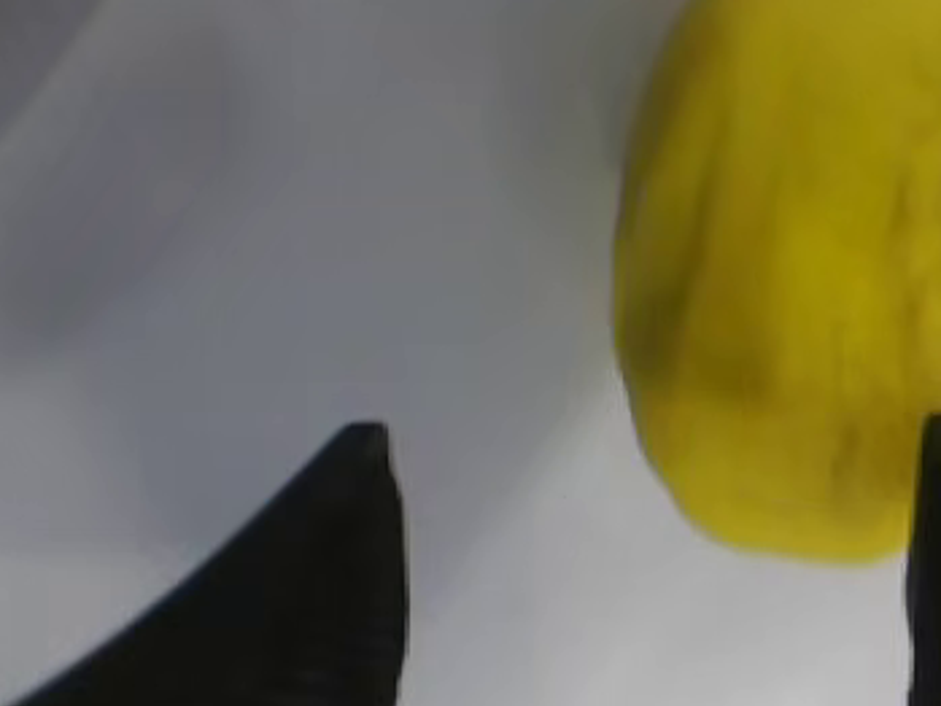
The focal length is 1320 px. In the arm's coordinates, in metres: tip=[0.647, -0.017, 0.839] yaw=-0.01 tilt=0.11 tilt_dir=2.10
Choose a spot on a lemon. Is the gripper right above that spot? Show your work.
Lemon: pixel (847, 265)
Where the gripper would land: (649, 453)
Gap right in the image ≈ 0.019 m
Gap up in the image ≈ 0.022 m
Image right, in the arm's axes = (cos(yaw), sin(yaw)) = (cos(-0.01), sin(-0.01)) = (1.000, -0.010)
Image up, in the arm's axes = (-sin(yaw), cos(yaw)) = (0.010, 1.000)
Move = gap right * image right + gap up * image up = 0.019 * (1.000, -0.010) + 0.022 * (0.010, 1.000) = (0.019, 0.022) m
New position = tip + move = (0.647, -0.017) + (0.019, 0.022) = (0.666, 0.005) m
Distance to move = sqrt(0.019^2 + 0.022^2) = 0.029 m
Lined up (within 0.02 m)? 0.029 >= 0.02, so no
